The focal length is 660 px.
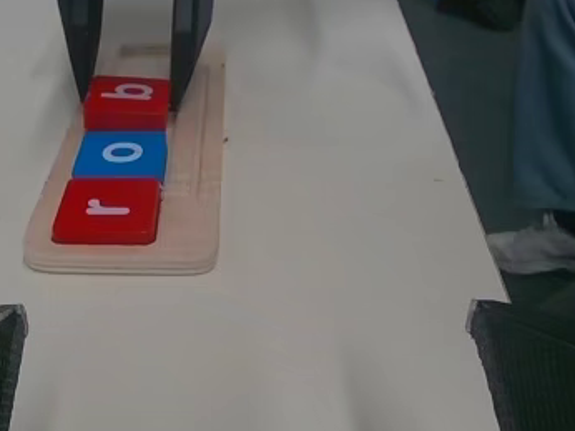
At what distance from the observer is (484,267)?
215 millimetres

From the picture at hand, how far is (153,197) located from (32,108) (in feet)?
0.337

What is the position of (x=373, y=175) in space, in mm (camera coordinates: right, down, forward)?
(31, -15, 253)

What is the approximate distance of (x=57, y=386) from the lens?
0.162 m

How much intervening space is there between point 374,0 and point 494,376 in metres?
0.341

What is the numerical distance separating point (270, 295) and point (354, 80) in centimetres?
15.3

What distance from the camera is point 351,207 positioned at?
0.236m

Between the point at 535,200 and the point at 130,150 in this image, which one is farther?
the point at 535,200

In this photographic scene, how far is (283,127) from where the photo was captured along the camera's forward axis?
279 mm

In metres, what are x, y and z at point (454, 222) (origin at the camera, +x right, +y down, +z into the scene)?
(0.056, 0.003, 0.233)

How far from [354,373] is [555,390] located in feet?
0.307

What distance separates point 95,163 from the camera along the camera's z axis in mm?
232

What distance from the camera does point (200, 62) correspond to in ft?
1.044

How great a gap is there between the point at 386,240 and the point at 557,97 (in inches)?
35.92

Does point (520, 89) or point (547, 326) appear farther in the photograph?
point (520, 89)

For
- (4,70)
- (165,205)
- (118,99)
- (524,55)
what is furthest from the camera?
(524,55)

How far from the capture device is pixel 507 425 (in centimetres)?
9.6

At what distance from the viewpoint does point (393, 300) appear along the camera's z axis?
0.651 feet

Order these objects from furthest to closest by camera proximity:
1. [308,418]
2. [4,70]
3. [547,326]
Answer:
[4,70] → [308,418] → [547,326]

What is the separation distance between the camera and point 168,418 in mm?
157

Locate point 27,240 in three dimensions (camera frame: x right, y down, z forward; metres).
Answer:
(-0.084, 0.008, 0.204)

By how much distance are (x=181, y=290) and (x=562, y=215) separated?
3.413ft

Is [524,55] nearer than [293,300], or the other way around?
[293,300]
